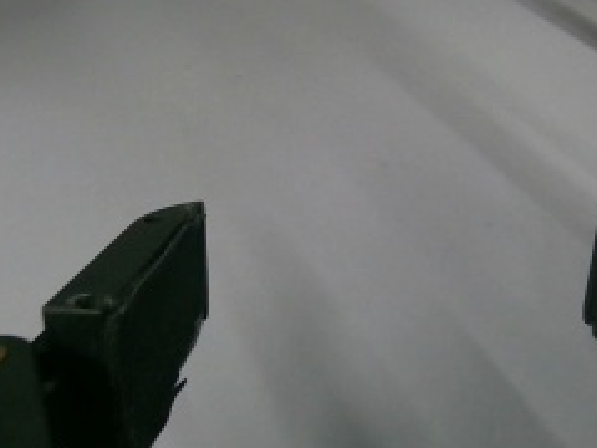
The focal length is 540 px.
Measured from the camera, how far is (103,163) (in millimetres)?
186

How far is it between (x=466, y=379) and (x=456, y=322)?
0.01m

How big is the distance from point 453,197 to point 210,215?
7.2 cm

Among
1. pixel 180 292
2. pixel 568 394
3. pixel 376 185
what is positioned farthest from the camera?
pixel 376 185

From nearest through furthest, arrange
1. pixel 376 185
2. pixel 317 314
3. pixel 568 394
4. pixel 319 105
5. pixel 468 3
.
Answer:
pixel 568 394, pixel 317 314, pixel 376 185, pixel 319 105, pixel 468 3

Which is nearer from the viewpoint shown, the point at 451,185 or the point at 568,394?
the point at 568,394

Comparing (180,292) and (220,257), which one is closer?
(180,292)

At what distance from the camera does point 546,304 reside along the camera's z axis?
13.1cm

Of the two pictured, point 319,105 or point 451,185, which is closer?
point 451,185

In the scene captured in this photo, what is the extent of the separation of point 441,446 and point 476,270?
45 millimetres

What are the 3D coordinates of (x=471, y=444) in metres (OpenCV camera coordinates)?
(0.037, 0.047, 0.116)

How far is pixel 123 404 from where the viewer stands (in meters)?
0.07

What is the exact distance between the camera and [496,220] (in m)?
0.15

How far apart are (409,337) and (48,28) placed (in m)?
0.21

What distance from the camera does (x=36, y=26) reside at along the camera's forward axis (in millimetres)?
244

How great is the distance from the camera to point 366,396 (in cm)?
12.6

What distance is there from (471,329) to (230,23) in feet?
0.52

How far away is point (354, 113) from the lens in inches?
7.12

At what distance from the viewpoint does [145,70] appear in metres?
0.21

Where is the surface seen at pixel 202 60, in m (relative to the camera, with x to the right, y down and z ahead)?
(-0.037, -0.064, 0.211)

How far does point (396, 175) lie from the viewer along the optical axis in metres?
0.16

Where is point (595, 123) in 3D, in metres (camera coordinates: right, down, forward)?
(0.094, -0.032, 0.162)

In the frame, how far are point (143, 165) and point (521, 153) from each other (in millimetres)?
121
